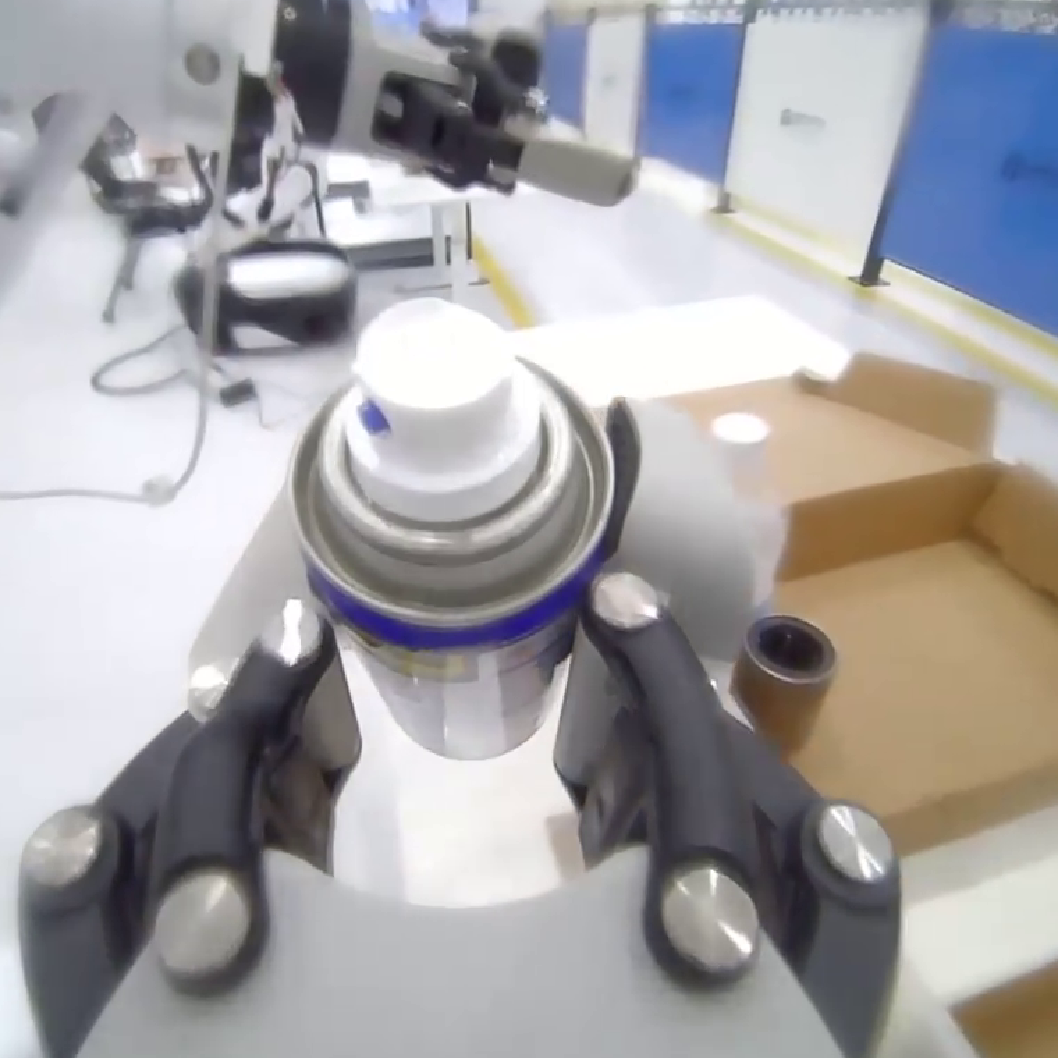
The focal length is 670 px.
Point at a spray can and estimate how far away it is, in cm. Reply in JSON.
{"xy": [455, 483], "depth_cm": 7.1}
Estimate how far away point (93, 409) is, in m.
2.451
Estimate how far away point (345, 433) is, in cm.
8.5
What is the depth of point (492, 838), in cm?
37.0
